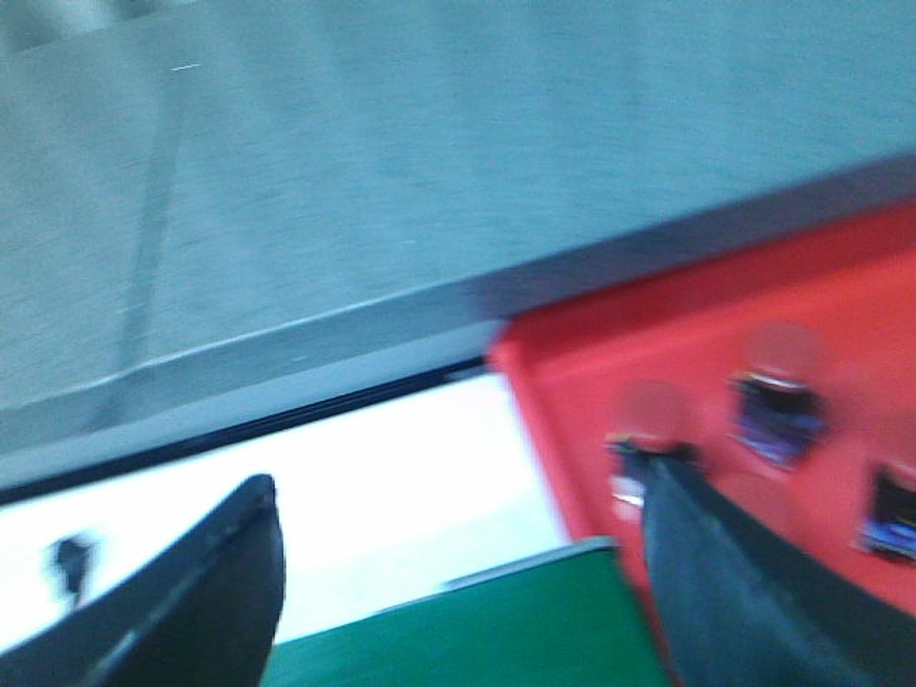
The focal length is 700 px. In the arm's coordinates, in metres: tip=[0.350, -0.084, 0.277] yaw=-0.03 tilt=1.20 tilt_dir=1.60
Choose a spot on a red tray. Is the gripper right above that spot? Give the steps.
Red tray: at (840, 278)
Spot straight below the gripper: below the picture
Gap right in the picture ≈ 0.214 m
Gap up in the picture ≈ 0.301 m
Picture right, in the arm's axes = (cos(yaw), sin(yaw)) = (cos(-0.03), sin(-0.03)) = (1.000, -0.030)
Picture up, in the arm's axes = (-sin(yaw), cos(yaw)) = (0.030, 1.000)
Move = gap right · picture right + gap up · picture up = 0.214 · (1.000, -0.030) + 0.301 · (0.030, 1.000) = (0.223, 0.295) m
Goal = tip + move = (0.350, -0.084) + (0.223, 0.295) = (0.573, 0.211) m
Distance to move = √(0.223² + 0.295²) = 0.370 m
Lined up (within 0.02 m)? 0.370 ≥ 0.02, so no
